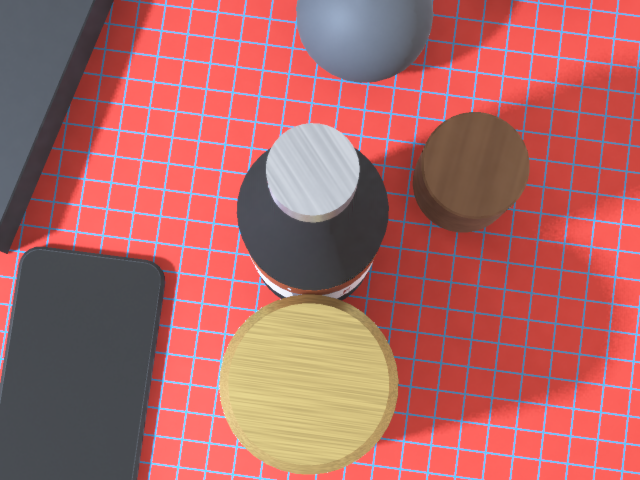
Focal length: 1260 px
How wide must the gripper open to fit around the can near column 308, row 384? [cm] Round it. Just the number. 7
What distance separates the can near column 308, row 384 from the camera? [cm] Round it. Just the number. 52
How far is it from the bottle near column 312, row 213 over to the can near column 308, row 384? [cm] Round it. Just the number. 13
